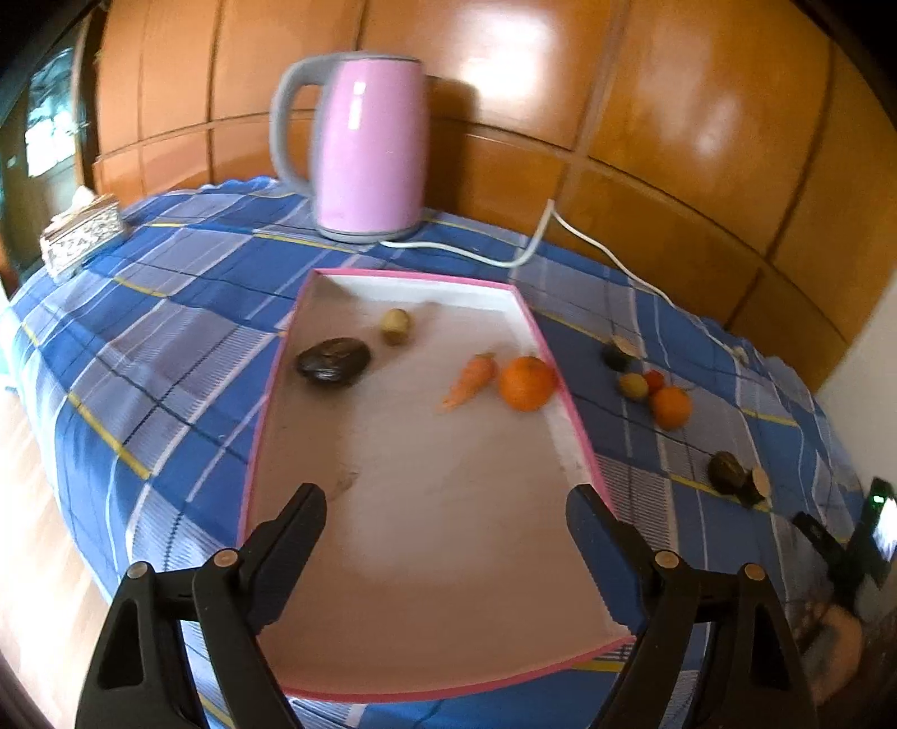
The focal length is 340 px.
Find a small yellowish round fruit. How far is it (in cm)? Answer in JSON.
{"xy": [397, 320], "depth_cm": 25.9}
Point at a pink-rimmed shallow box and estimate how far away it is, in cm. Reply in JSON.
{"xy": [447, 578], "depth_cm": 16.0}
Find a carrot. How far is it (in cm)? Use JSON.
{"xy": [477, 373], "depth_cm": 24.2}
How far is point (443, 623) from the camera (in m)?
0.14
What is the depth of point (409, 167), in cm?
34.8
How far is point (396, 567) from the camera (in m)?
0.16
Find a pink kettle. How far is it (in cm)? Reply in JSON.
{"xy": [369, 132], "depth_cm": 29.4}
